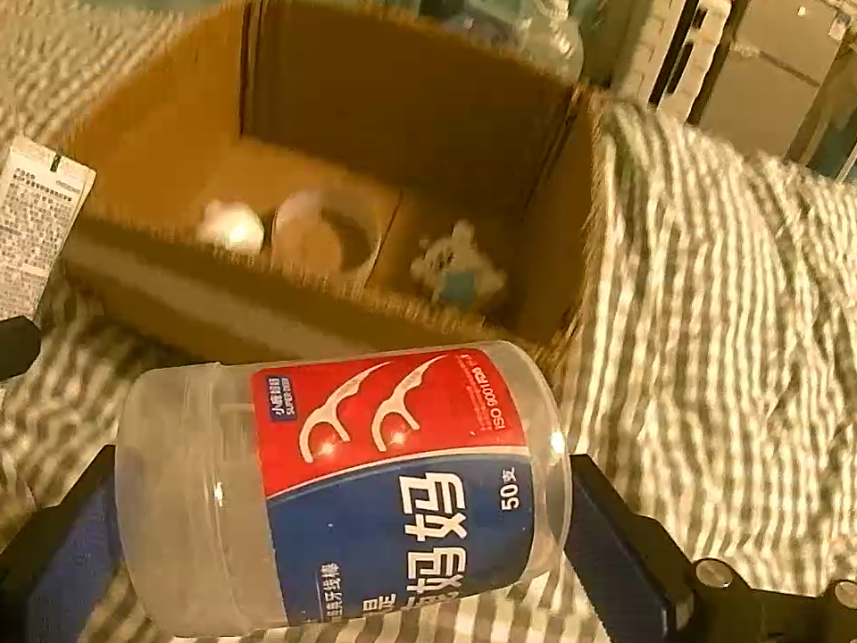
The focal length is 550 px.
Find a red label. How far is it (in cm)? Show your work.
Position in the image: (326, 419)
Edge pixels: (257, 434), (505, 385)
Size in the image = sqrt((505 - 257)**2 + (434 - 385)**2) = 253 px
True size ~ 4.7 cm
Distance from the camera = focal length * true size / size in the image = 550 * 4.7 / 253 = 10.2 cm
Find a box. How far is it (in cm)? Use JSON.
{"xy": [276, 96], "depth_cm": 44.1}
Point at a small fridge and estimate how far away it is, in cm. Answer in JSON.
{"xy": [777, 52], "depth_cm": 130.2}
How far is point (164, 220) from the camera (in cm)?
41.3
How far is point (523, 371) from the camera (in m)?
0.106
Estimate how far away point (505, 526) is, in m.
0.092
